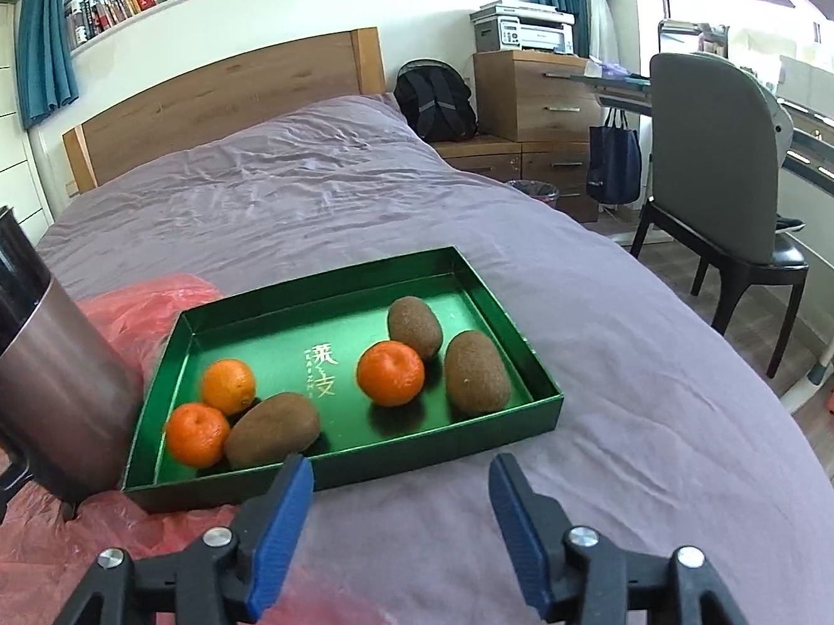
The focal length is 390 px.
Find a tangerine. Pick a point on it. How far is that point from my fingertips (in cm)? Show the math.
Where the fingertips would meet: at (402, 467), depth ≈ 12.9 cm
Tangerine: at (388, 372), depth ≈ 24.7 cm
Ahead = object depth - fingertip depth = 24.7 - 12.9 = 11.8 cm
Right of the fingertips ≈ -0.8 cm
Down from the fingertips ≈ -3.0 cm
Straight-line distance = √(ahead² + right² + down²) = √(11.8² + (-0.8)² + (-3.0)²) = 12.2 cm
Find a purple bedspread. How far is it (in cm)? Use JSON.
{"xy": [670, 445], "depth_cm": 19.7}
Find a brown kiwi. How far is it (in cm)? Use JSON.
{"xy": [412, 323], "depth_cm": 28.6}
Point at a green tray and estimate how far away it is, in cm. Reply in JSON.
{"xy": [280, 329], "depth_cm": 35.7}
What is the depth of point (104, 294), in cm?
50.6
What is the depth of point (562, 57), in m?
1.120
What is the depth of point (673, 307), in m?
0.315
